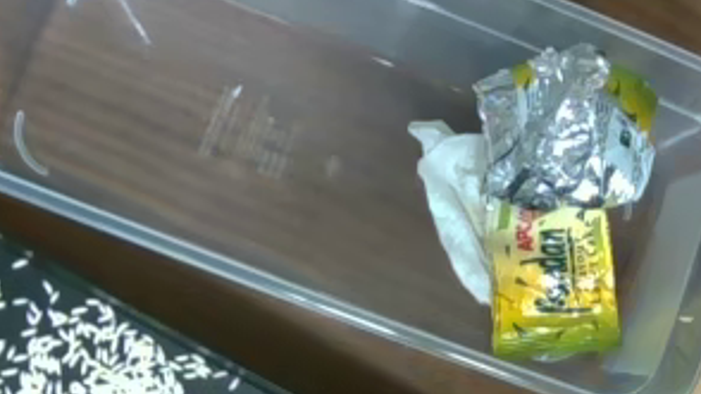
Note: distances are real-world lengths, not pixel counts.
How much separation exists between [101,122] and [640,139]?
9.34 inches

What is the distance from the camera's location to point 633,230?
0.357m

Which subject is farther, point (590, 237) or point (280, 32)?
point (280, 32)

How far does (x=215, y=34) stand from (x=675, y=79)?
206 millimetres

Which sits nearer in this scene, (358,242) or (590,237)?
(590,237)

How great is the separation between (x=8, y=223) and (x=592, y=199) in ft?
0.834

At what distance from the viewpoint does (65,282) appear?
1.153 feet

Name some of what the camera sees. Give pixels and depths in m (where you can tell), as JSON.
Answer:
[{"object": "clear plastic tub", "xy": [242, 89]}, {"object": "white paper wad", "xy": [456, 208], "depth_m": 0.340}]

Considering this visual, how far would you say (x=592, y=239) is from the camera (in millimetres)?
323

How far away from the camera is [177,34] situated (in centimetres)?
37.5

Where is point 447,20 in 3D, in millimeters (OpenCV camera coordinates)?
(39, -70, 317)

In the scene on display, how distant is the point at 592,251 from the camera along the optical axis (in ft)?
1.061

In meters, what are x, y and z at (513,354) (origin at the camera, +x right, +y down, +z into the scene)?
(0.073, 0.070, 0.337)

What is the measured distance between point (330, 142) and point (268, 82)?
0.131 ft

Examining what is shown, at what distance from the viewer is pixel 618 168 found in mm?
262

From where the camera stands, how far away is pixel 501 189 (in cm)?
29.9

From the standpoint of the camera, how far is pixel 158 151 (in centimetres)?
36.6

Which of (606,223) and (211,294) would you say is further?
(211,294)
